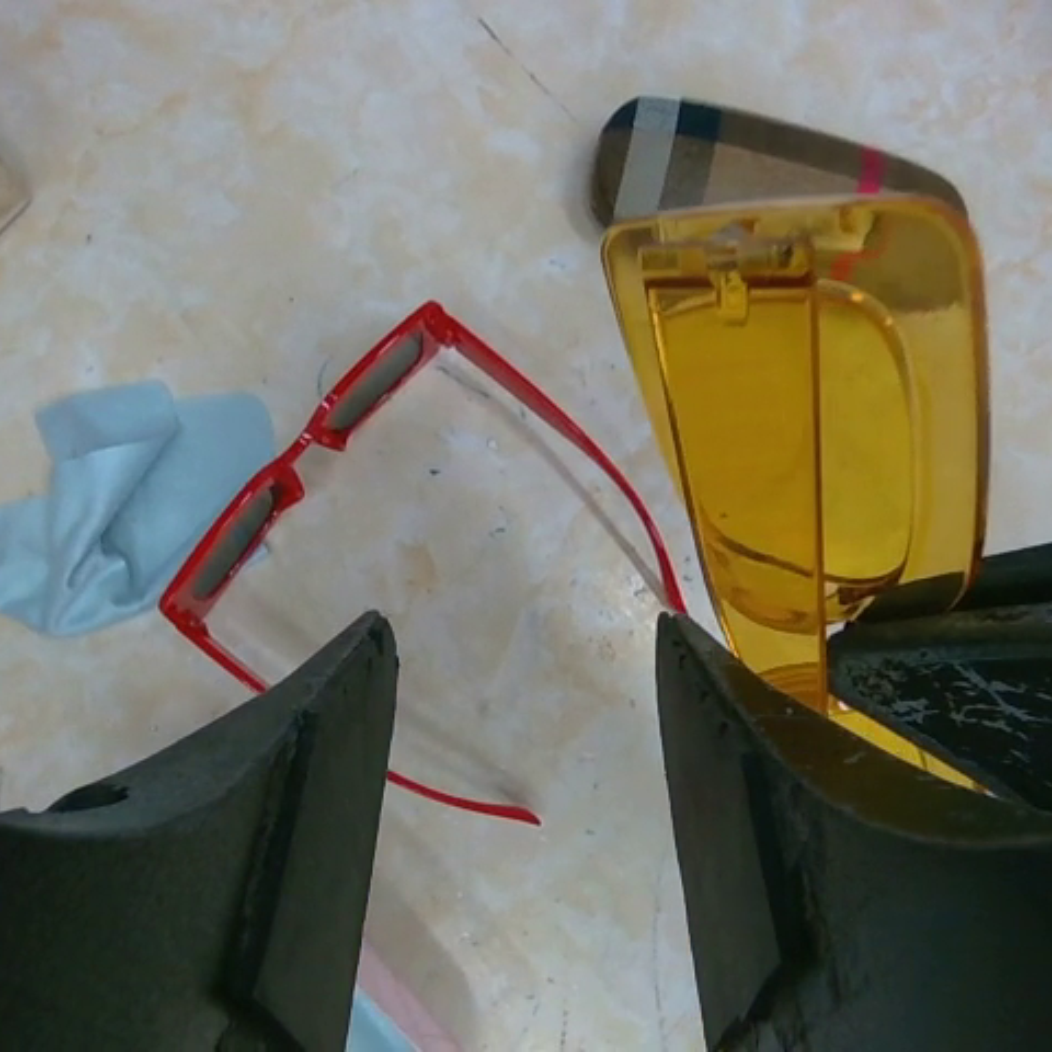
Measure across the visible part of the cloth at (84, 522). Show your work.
True span ~ 10.1 cm
Edge pixels: (10, 615), (184, 399)
Apparent span = sqrt((184 - 10)**2 + (615 - 399)**2) = 277 px
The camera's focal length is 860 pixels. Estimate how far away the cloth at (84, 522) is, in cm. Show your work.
Depth = focal length * true span / apparent span = 860 * 10.1 / 277 = 31.4 cm
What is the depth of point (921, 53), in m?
0.400
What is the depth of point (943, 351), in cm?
9.2
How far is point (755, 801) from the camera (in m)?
0.086
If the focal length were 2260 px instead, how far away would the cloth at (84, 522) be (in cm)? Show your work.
Depth = focal length * true span / apparent span = 2260 * 10.1 / 277 = 82.4 cm
